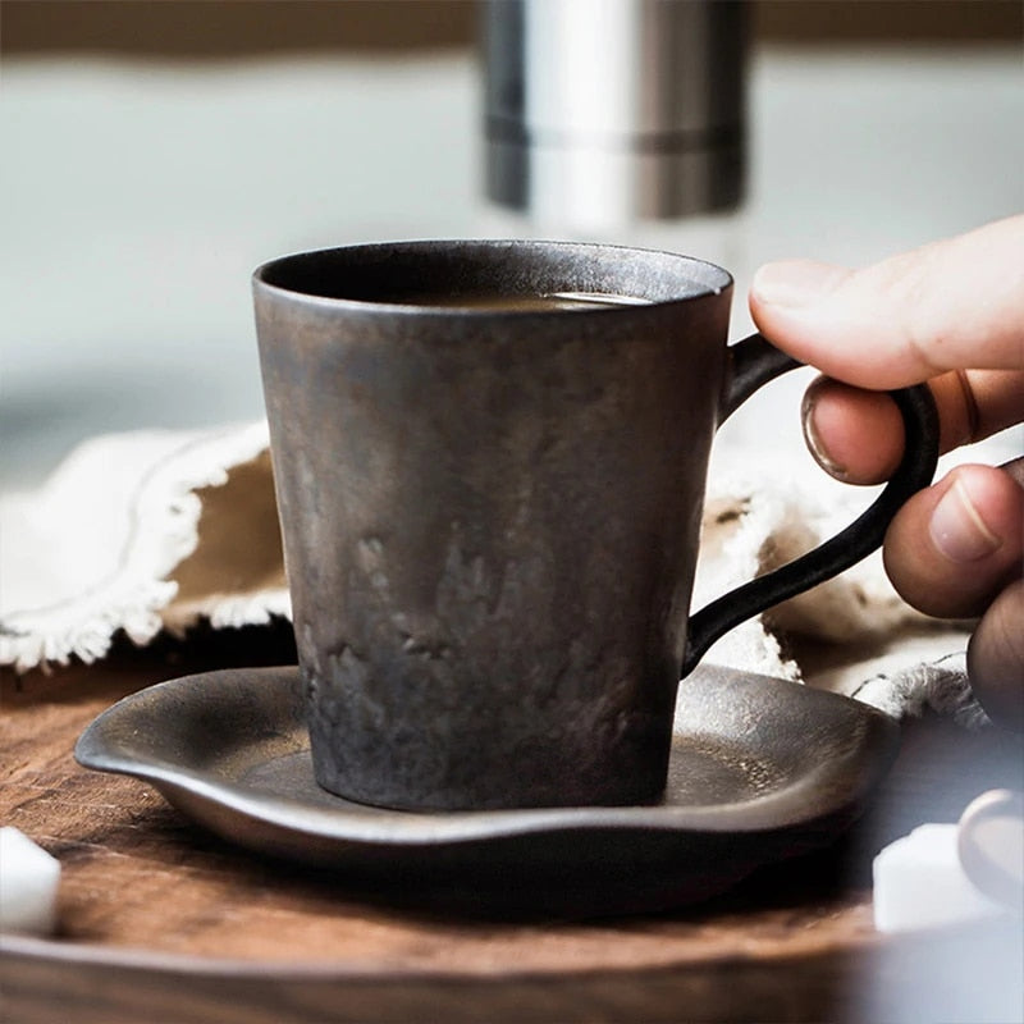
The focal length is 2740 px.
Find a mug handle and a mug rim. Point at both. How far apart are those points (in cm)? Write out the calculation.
Mug handle: at (839, 547), depth ~ 40.5 cm
Mug rim: at (494, 246), depth ~ 41.5 cm
Offset in the image plane ~ 6.8 cm
Depth offset = 41.5 - 40.5 = 1.0 cm
Total distance = sqrt(offset in the image plane**2 + depth offset**2) = sqrt(6.8**2 + 1.0**2) = 6.9 cm
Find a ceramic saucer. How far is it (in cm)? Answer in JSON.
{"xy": [516, 858], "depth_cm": 35.7}
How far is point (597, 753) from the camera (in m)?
0.39
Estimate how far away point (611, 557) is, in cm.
37.5
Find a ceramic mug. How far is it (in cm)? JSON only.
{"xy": [510, 507], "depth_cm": 36.8}
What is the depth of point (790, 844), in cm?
36.8
